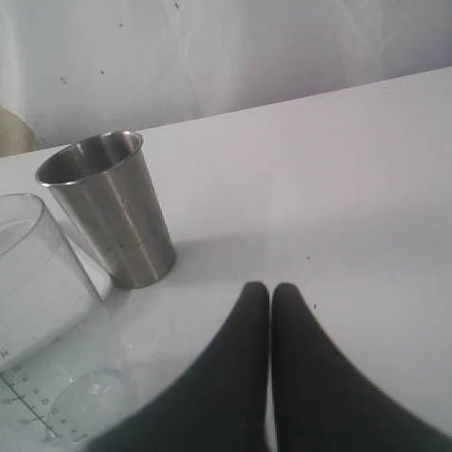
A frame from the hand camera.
Lateral offset direction of the tumbler at (114, 212) relative to the TCP: left or right?
It's left for the tumbler at (114, 212).
200 millimetres forward along the gripper axis — would that still leave it short of the tumbler at (114, 212)?
Yep
